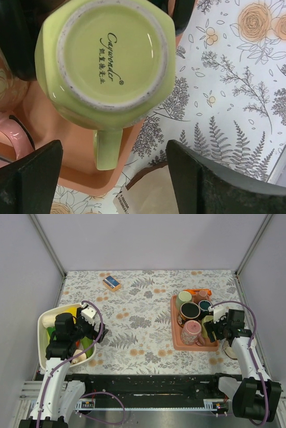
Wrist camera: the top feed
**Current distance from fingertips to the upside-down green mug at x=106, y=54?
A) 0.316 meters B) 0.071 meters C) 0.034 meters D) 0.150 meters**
B

